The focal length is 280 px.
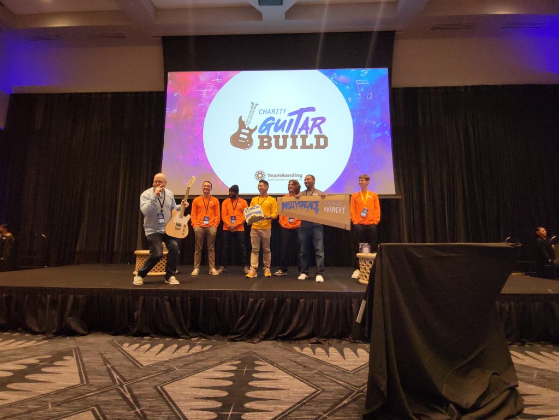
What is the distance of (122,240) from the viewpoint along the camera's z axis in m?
6.14

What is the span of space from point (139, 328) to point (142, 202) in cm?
136

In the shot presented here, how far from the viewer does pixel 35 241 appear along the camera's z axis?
6.41m

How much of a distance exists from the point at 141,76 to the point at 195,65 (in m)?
1.57

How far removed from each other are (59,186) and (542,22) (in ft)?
36.2

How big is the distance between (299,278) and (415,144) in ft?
14.5

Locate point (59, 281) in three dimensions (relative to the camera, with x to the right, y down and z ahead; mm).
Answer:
(-2607, 852, 3293)

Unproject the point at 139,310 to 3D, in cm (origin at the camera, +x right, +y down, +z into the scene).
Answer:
(-145, 104, 288)

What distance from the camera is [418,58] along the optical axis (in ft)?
20.2

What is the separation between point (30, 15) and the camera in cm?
596

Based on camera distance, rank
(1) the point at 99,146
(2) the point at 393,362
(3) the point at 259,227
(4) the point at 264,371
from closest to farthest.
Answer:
1. (2) the point at 393,362
2. (4) the point at 264,371
3. (3) the point at 259,227
4. (1) the point at 99,146

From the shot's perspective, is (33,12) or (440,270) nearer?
(440,270)

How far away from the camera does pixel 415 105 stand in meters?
6.24

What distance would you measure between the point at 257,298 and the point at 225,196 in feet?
9.15

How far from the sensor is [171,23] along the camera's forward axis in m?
5.62

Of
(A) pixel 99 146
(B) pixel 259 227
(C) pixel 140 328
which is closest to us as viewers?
(C) pixel 140 328

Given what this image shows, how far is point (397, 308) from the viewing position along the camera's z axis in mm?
1410

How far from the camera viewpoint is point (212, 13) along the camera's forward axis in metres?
5.61

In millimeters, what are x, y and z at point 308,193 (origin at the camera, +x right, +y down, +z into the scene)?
(385, -224, 3730)

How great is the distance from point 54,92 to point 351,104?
281 inches

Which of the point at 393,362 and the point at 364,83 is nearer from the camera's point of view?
the point at 393,362

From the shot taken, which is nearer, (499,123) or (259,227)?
(259,227)

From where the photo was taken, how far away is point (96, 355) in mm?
2348
